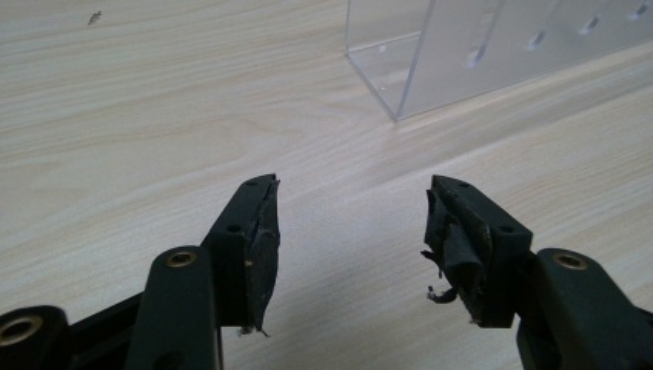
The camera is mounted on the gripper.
The camera is separated from the spot at pixel (305,244) by 15 cm.
Measured point to point, the spot at pixel (136,284) and the spot at pixel (40,147) are 10 cm apart.
The camera sees the spot at pixel (194,259) at a depth of 7 cm.
In this image, the depth of the spot at pixel (40,147) is roughly 17 cm.
The spot at pixel (492,307) and the spot at pixel (305,244) are 8 cm apart.
The range offset of the spot at pixel (108,33) beyond the spot at pixel (136,284) is 9 cm.
The spot at pixel (384,313) is at a depth of 13 cm.
